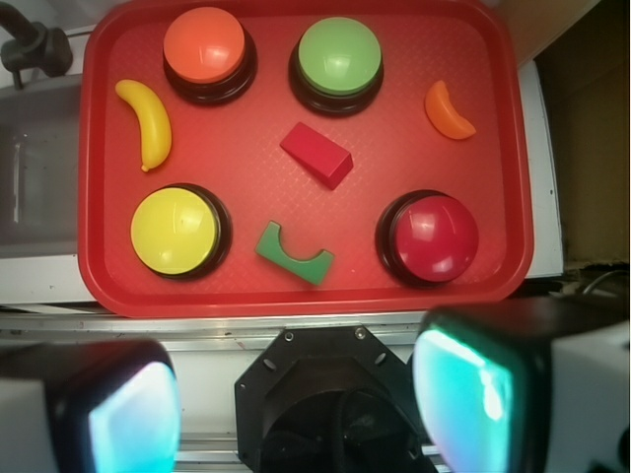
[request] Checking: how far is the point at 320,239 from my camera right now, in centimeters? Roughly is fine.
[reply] 30
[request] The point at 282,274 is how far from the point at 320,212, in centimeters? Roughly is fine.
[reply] 7
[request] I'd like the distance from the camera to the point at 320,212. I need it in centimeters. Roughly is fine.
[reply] 30
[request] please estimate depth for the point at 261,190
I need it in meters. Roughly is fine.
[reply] 0.31
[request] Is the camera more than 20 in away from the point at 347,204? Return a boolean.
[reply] false
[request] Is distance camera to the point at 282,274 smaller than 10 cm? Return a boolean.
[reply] false
